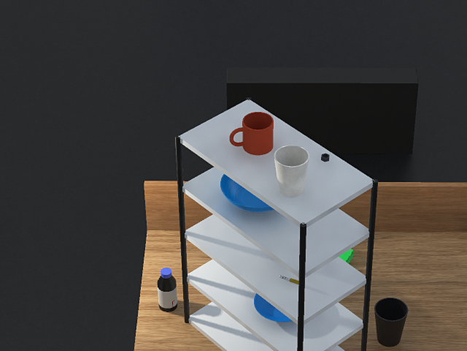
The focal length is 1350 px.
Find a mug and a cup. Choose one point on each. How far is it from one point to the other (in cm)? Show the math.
Mug: pixel (255, 134), depth ≈ 325.0 cm
Cup: pixel (291, 170), depth ≈ 309.8 cm
Difference in the image plane ≈ 11.8 cm
Depth difference = 325.0 − 309.8 = 15.2 cm
Total distance = √(difference in the image plane² + depth difference²) = √(11.8² + 15.2²) = 19.2 cm
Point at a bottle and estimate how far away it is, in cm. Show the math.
Location: (167, 291)
Opposite edges: (157, 289), (176, 289)
Apparent size = 176 − 157 = 19 px
Actual size ≈ 5.1 cm
Distance from the camera = focal length × actual size ÷ apparent size = 1350 × 5.1 ÷ 19 = 362.4 cm
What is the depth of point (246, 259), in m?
3.467
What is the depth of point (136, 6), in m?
6.590
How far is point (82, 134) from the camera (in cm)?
579.9
